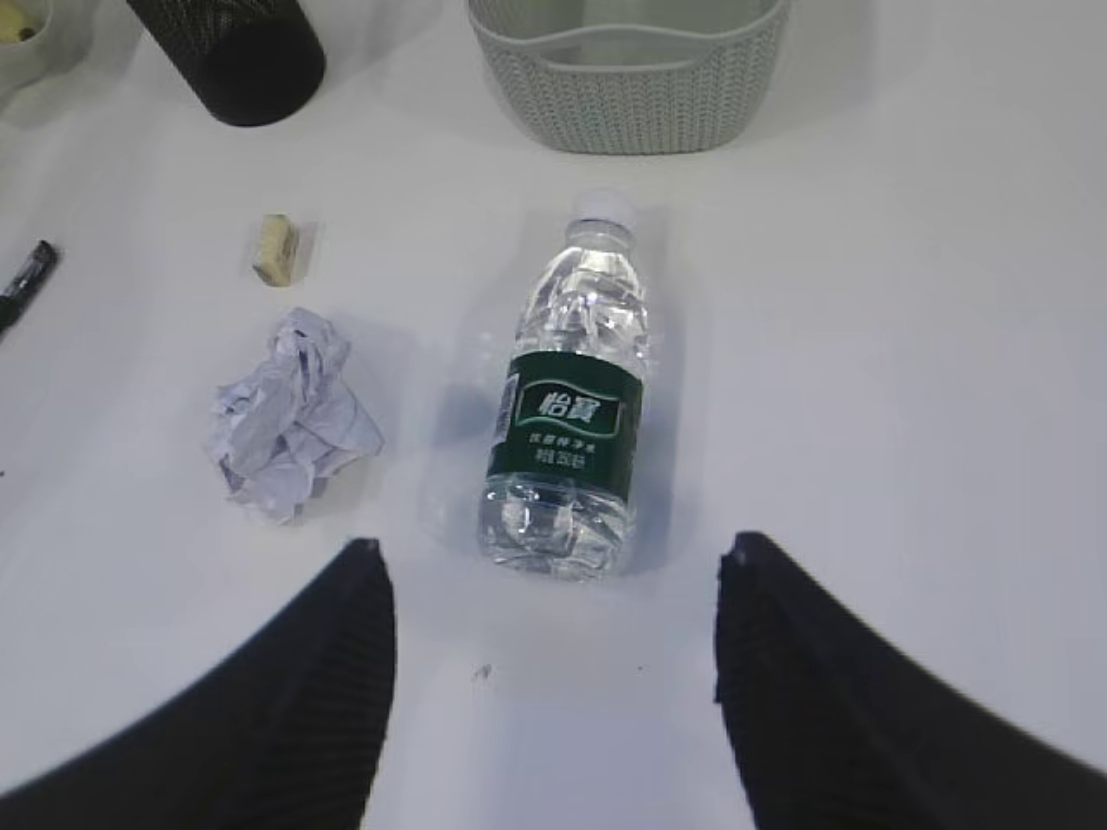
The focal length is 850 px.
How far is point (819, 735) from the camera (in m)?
0.081
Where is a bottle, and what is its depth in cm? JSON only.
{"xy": [556, 514], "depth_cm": 32.6}
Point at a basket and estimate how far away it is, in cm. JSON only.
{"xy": [606, 76], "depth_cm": 38.3}
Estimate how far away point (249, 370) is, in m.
0.441
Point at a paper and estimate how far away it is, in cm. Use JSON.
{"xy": [289, 422], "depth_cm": 37.0}
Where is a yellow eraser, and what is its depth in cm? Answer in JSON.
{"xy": [279, 241], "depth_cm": 44.5}
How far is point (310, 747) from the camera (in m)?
0.083
